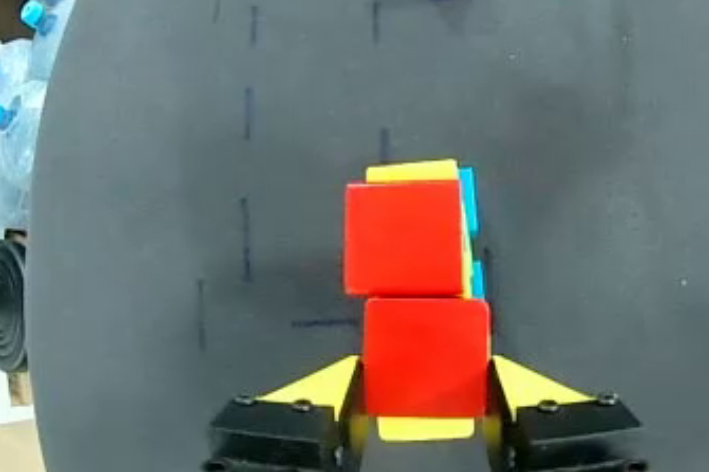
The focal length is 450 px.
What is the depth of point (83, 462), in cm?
20.8
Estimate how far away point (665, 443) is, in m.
0.193
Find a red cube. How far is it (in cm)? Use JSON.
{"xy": [426, 350], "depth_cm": 10.1}
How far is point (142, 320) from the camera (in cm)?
23.0
